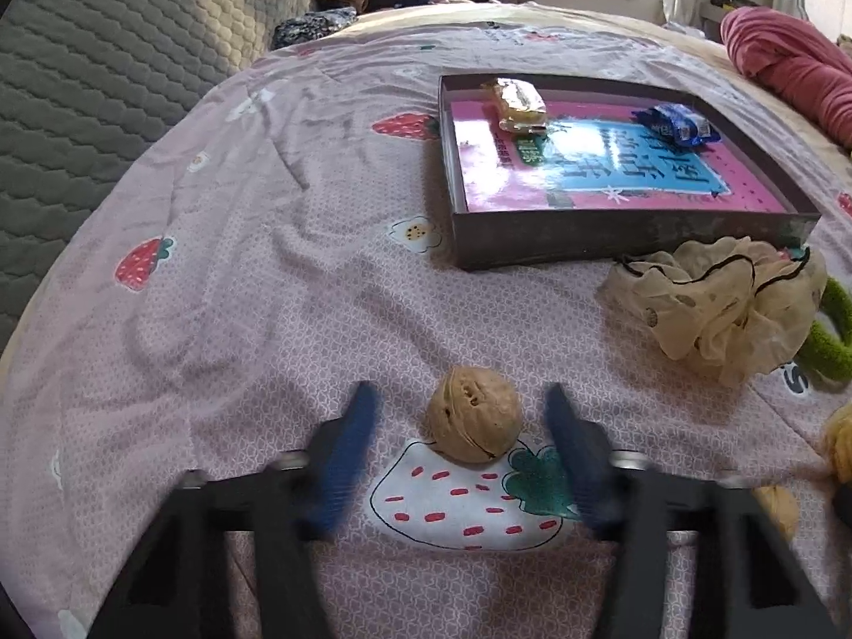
* **the walnut at 474,410 width (real):** 33 millimetres
* **the walnut at 474,410 depth:** 116 millimetres
